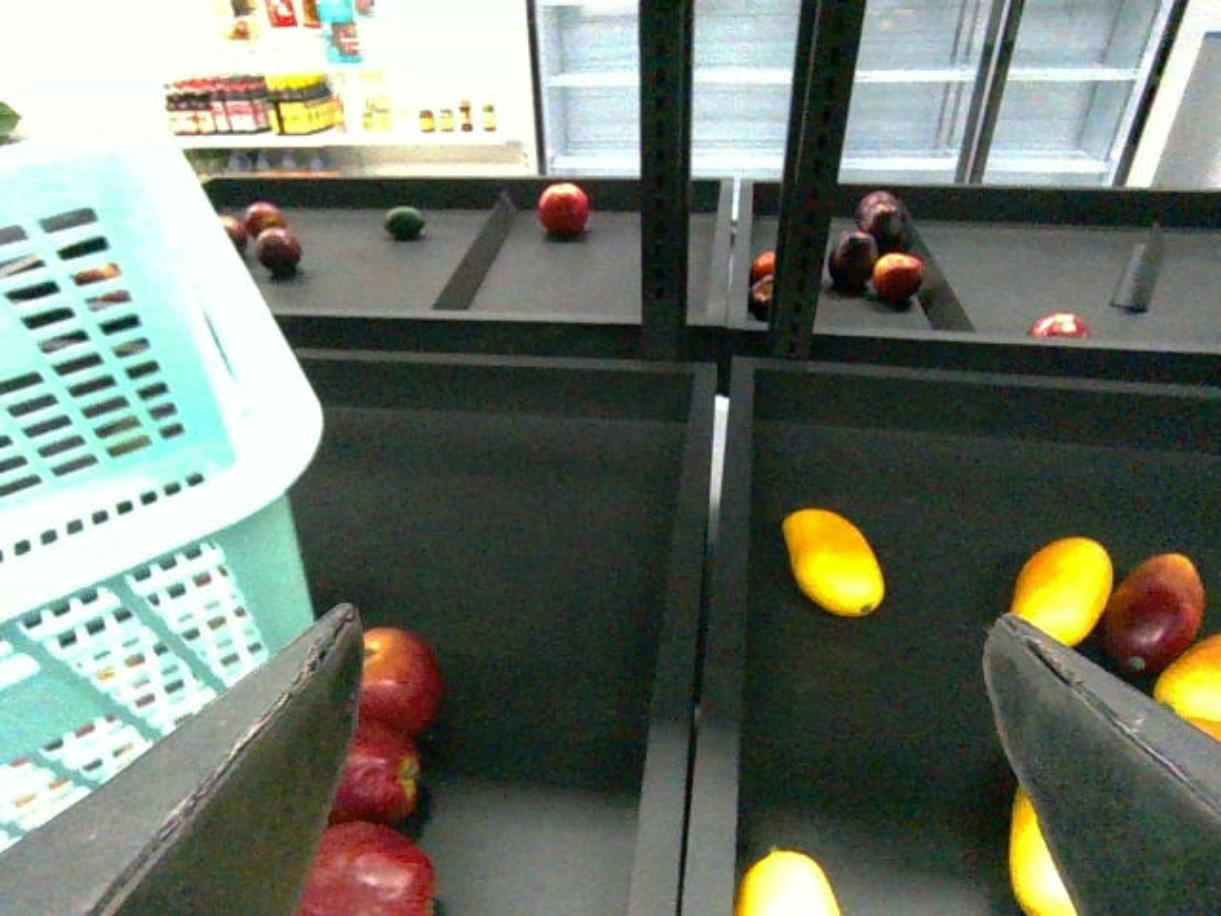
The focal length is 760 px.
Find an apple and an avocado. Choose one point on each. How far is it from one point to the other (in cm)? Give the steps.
Apple: pixel (563, 208), depth ≈ 137.7 cm
Avocado: pixel (405, 224), depth ≈ 141.9 cm
Difference across the image ≈ 30.0 cm
Depth difference = 141.9 − 137.7 = 4.2 cm
Straight-line distance = √(difference across the image² + depth difference²) = √(30.0² + 4.2²) = 30.3 cm
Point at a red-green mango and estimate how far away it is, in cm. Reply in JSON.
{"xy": [1155, 611], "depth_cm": 56.2}
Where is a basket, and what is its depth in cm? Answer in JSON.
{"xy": [115, 439], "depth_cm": 42.1}
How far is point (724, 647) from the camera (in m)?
0.508
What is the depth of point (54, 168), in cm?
34.4
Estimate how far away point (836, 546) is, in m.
0.647
